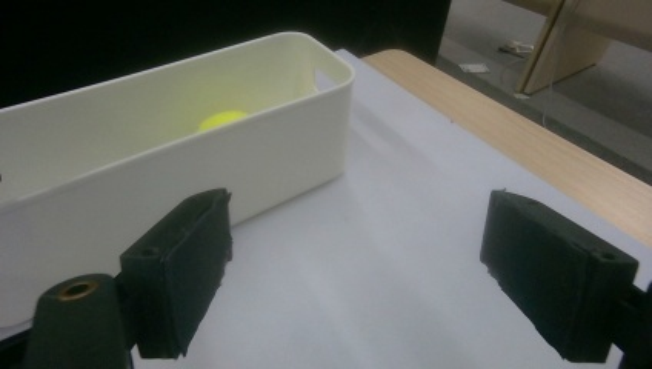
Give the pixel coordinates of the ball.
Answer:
[223, 117]

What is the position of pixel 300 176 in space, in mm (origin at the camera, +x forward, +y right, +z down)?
(259, -19, -6)

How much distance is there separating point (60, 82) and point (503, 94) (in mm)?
1702

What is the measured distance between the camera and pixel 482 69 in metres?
1.702

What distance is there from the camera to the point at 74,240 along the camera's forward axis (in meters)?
0.189

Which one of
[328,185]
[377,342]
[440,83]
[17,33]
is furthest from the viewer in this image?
[17,33]

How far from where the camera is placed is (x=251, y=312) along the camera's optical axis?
21.5 centimetres

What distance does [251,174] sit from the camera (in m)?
0.229

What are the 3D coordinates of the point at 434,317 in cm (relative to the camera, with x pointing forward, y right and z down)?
(20.9, 6.8, 8.4)

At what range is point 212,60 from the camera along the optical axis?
25.7 cm

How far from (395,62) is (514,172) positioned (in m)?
0.259

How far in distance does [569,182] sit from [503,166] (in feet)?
0.240

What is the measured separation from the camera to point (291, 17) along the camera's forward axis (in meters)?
1.179

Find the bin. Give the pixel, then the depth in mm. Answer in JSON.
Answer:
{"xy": [156, 163], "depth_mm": 185}

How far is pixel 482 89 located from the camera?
5.176 ft

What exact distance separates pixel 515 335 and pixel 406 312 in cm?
6.5

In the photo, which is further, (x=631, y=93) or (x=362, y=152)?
(x=631, y=93)

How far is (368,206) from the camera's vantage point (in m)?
0.270
